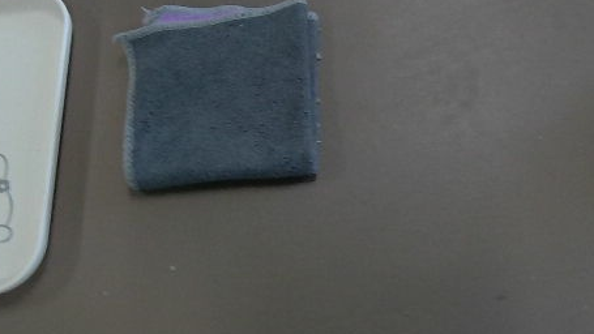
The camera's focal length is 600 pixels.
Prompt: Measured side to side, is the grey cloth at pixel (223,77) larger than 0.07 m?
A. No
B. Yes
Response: B.

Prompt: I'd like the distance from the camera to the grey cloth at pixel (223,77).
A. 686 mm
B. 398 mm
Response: B.

